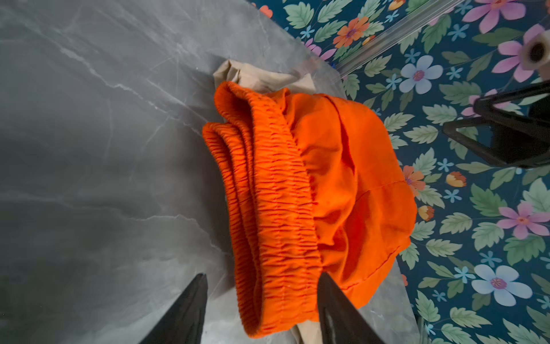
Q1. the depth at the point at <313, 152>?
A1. 16.9 centimetres

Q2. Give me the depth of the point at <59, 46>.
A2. 12.3 centimetres

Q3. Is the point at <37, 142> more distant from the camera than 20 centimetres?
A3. No

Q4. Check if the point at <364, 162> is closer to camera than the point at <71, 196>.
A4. No

